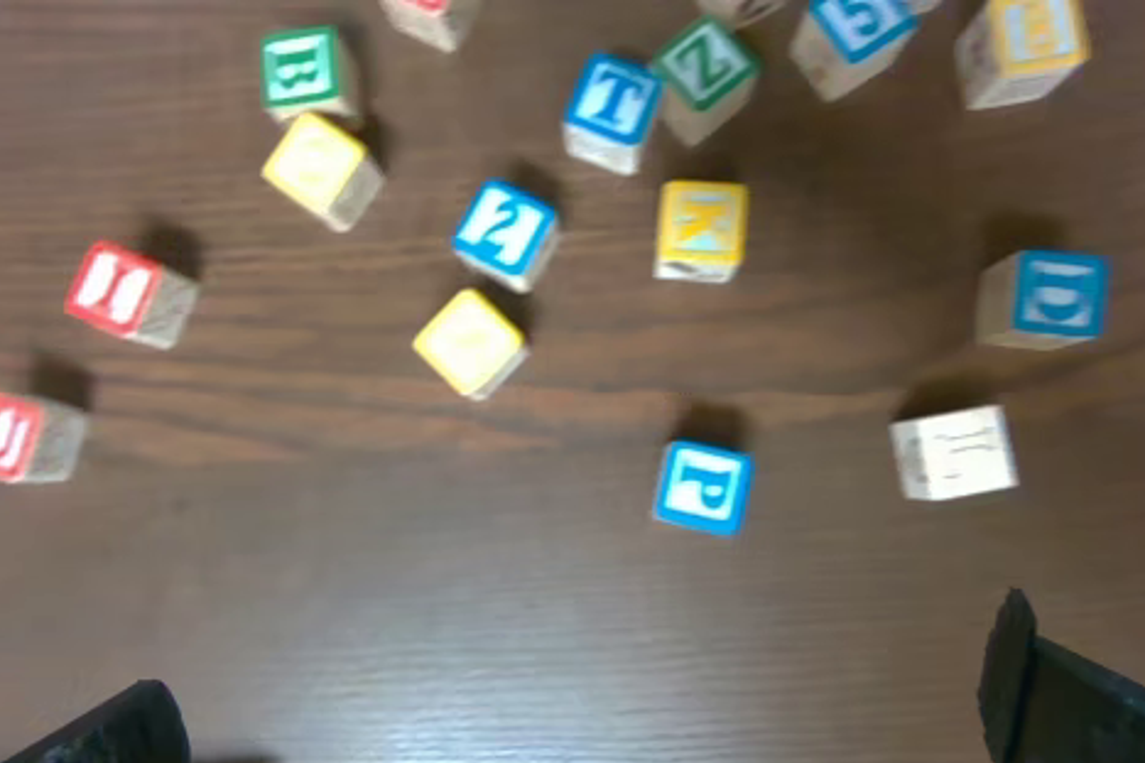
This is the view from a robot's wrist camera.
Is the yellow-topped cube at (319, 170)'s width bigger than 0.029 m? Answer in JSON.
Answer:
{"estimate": true}
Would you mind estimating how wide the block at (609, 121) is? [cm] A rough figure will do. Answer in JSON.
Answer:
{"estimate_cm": 3}
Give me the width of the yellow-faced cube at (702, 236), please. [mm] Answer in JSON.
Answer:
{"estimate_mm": 31}
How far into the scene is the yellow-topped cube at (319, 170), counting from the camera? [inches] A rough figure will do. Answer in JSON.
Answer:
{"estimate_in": 12}
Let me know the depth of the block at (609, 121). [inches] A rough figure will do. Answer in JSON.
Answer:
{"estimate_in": 12}
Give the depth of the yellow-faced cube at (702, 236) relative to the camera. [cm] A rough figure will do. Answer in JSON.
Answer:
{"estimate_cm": 30}
